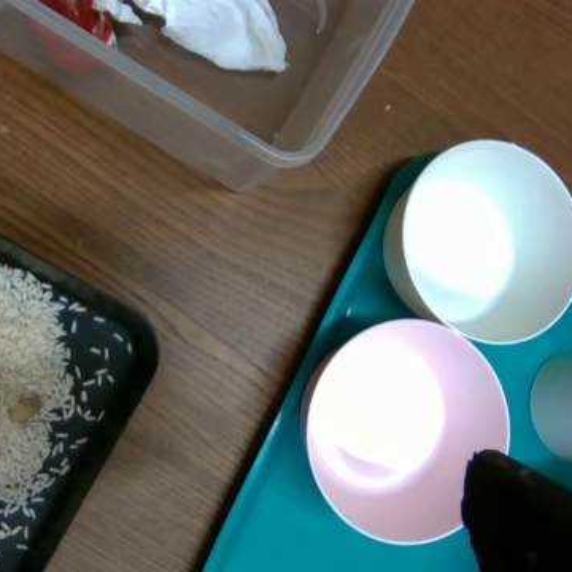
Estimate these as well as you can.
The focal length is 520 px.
Input: Should the hand be moved left or right to match up with the pale pink-tinted bowl at (398, 499)? Format: JSON
Output: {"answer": "right"}
Input: Is the food bowl at (485, 228) located at the right of the gripper, in this picture? Format: JSON
Output: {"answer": true}
Input: How far in front of the end effector tip, along its axis, is the pale pink-tinted bowl at (398, 499) in cm? Format: JSON
Output: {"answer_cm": 15.1}
Input: How far is the food bowl at (485, 228) beyond where the jaws currently end, along the gripper axis in cm? Format: JSON
Output: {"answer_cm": 25.9}
